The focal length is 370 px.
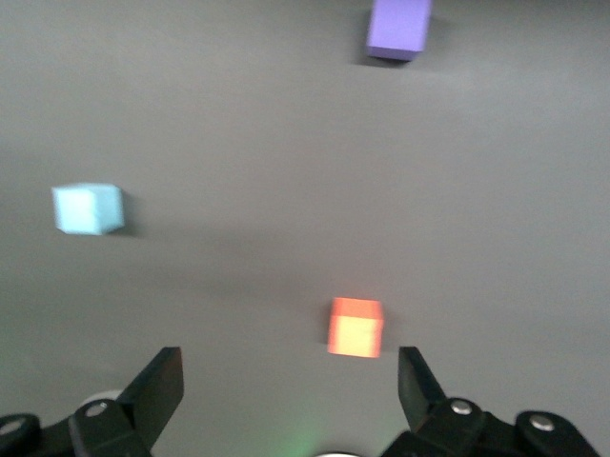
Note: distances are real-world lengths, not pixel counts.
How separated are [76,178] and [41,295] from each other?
226 millimetres

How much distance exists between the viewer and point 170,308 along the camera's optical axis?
61.5 centimetres

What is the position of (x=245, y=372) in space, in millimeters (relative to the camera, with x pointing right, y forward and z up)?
(-106, 629, -245)

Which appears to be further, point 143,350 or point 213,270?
point 143,350

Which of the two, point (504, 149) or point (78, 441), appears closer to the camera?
point (78, 441)

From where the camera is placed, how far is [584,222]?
1.683 feet

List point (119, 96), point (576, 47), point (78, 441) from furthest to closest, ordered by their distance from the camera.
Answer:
point (119, 96), point (576, 47), point (78, 441)

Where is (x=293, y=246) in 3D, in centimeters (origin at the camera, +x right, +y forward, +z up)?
(-2.2, 56.6, -2.5)

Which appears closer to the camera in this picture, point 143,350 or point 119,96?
point 119,96

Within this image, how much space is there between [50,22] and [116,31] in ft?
0.331

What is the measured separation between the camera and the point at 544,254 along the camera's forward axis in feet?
1.737

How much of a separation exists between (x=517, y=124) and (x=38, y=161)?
0.714m

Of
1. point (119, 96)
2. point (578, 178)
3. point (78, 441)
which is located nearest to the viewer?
point (78, 441)

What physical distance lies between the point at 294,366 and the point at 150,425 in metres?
0.518

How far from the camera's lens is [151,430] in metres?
0.126

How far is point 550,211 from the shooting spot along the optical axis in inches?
20.27

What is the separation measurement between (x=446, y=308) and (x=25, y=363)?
75.2cm

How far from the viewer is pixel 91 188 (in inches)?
21.30

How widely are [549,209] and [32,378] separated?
0.919 metres

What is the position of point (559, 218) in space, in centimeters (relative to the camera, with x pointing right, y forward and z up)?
(35.6, 51.5, 1.6)

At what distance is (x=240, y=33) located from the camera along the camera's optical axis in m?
0.502

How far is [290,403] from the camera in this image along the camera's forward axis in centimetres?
63.4

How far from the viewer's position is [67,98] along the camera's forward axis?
550mm
